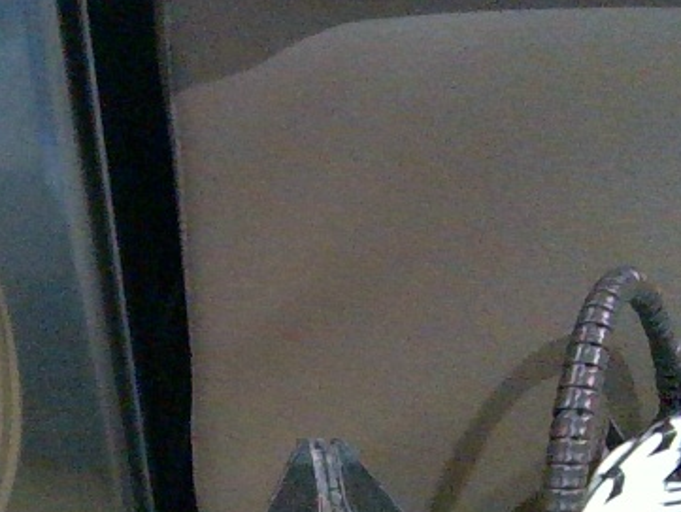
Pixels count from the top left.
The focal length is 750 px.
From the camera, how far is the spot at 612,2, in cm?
That's 26.4 cm.
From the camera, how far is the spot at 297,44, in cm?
That's 26.5 cm.
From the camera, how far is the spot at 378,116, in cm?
That's 27.6 cm.
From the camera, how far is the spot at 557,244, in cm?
That's 30.1 cm.
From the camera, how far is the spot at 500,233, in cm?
That's 29.8 cm.
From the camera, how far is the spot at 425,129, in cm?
That's 27.9 cm.
